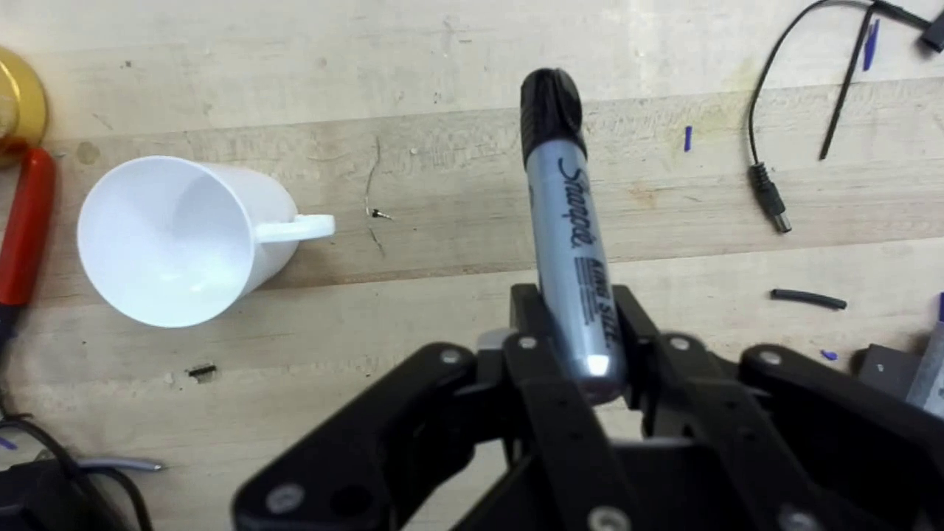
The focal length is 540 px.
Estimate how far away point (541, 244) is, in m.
0.17
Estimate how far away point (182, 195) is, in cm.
28.9
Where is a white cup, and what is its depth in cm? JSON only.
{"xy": [170, 243], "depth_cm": 29.1}
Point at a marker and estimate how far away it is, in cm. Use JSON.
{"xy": [568, 214], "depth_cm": 16.8}
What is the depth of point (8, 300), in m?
0.30
